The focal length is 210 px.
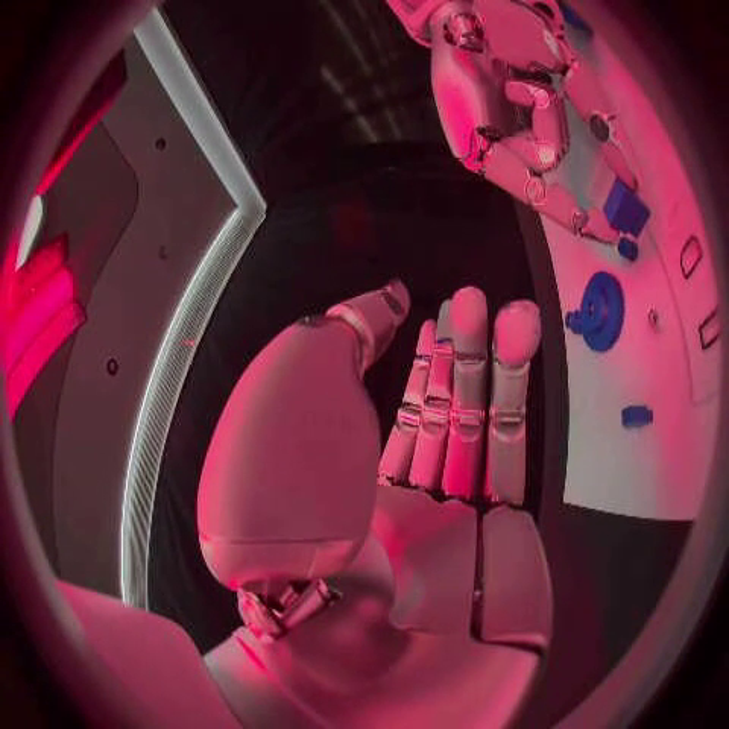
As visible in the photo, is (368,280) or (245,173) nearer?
(368,280)

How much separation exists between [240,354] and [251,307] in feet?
0.876

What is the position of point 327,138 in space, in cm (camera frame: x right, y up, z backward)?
(-31.6, 136.0, -116.9)

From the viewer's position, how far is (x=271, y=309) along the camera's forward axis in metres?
1.099

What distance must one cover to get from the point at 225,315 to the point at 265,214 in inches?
39.34

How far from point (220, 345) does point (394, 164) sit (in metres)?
1.551

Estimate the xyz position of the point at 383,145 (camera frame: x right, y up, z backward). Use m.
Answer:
(0.099, 1.241, -1.132)

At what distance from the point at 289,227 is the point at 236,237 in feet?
1.781

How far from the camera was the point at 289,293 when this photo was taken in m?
1.095

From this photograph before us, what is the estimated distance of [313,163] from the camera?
133.8cm

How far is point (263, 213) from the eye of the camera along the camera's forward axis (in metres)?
1.653

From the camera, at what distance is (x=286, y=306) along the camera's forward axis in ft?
3.516

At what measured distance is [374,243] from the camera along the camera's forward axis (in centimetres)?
101.9

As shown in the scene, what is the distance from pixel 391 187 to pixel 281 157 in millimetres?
1047

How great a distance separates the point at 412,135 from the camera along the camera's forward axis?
1.017 meters

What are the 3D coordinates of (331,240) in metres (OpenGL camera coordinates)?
(-0.225, 0.597, -1.138)

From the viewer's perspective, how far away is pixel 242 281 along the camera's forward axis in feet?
4.261

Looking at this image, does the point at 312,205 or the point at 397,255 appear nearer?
the point at 397,255

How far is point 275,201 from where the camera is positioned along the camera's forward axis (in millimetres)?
1644

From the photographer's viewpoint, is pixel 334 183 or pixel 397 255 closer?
pixel 397 255

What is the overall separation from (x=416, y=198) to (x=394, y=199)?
0.460ft
